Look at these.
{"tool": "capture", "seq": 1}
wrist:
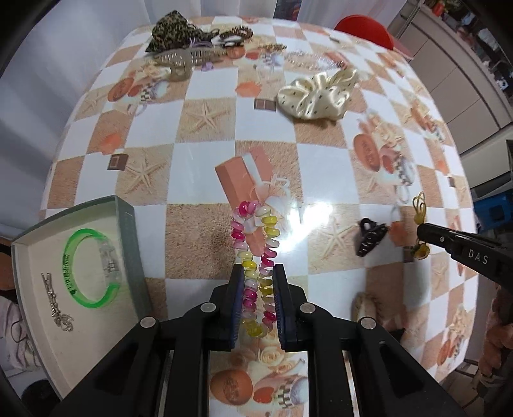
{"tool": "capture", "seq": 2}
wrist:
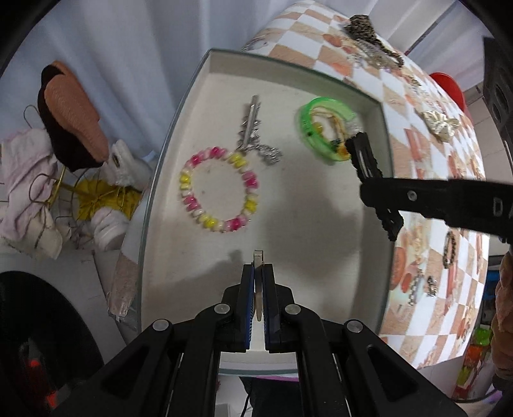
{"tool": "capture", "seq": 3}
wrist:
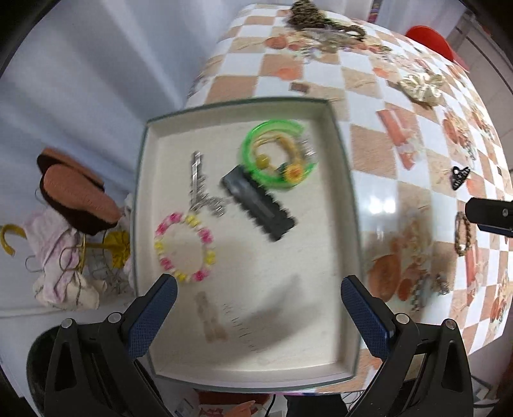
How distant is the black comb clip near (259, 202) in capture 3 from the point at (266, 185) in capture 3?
Around 1.9 cm.
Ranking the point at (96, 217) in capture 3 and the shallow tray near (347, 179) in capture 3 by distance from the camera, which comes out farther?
The point at (96, 217) in capture 3.
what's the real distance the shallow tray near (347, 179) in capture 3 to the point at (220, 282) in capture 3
Around 15.5 cm.
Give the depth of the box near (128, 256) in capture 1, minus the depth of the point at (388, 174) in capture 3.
-6.3 cm.
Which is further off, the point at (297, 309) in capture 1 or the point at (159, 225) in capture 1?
The point at (159, 225) in capture 1.
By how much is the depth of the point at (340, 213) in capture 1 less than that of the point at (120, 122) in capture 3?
18.5 cm.
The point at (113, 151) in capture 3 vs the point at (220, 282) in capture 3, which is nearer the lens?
The point at (220, 282) in capture 3.
